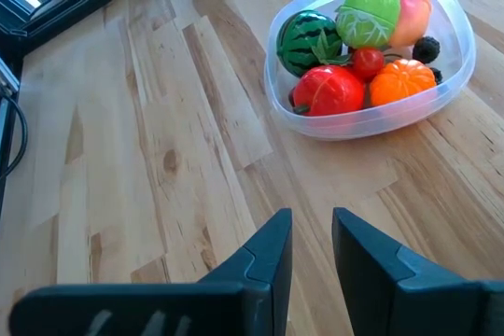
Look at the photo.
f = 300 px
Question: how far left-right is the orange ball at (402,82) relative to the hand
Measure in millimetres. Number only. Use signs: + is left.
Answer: -88

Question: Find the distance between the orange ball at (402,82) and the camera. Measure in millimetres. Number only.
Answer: 254

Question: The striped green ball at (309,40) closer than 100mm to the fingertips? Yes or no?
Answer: no

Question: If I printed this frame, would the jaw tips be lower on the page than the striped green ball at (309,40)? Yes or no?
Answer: yes

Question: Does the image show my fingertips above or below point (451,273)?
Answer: above

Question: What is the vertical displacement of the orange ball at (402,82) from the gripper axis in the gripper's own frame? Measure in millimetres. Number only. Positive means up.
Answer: 35

